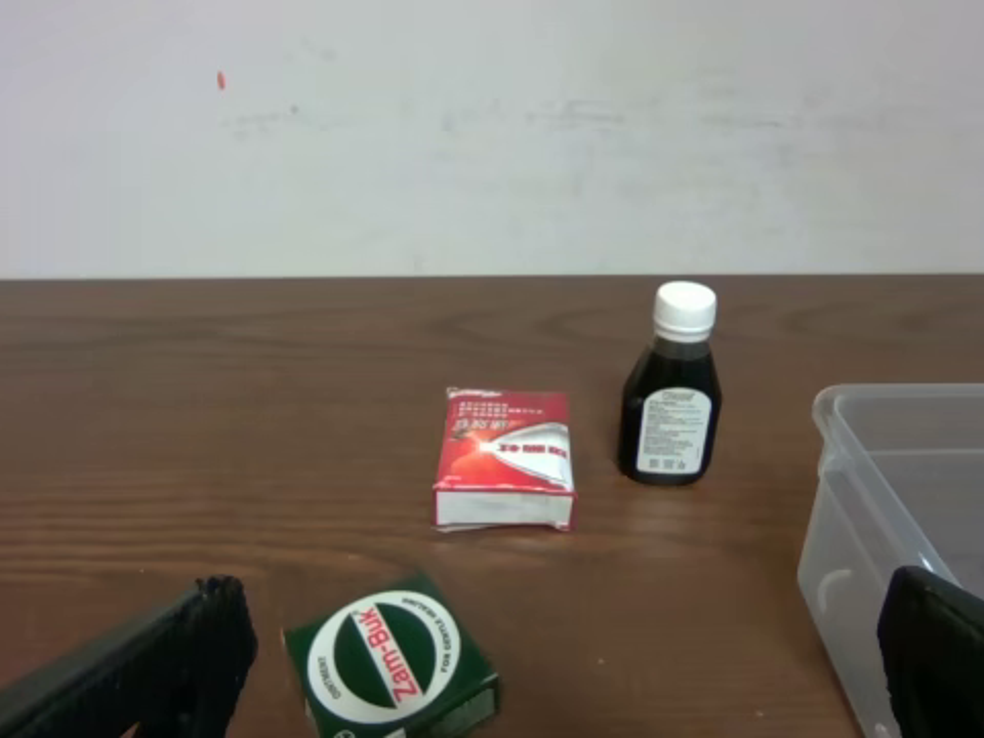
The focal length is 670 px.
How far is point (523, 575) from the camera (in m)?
0.315
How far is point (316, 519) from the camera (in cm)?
34.2
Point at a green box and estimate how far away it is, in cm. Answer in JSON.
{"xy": [396, 675], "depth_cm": 24.0}
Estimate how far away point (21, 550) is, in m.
0.316
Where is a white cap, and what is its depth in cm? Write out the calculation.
Position in the image: (683, 298)
Edges: (654, 311), (714, 311)
Span in the image = 714 − 654 = 60 px
Actual span ≈ 2.9 cm
Depth = focal length × actual span / span in the image = 670 × 2.9 / 60 = 32.4 cm
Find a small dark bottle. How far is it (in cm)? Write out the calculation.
Position in the image: (671, 390)
Edges: (627, 378), (719, 389)
Span in the image = √((719 − 627)² + (389 − 378)²) = 93 px
Actual span ≈ 4.8 cm
Depth = focal length × actual span / span in the image = 670 × 4.8 / 93 = 34.6 cm
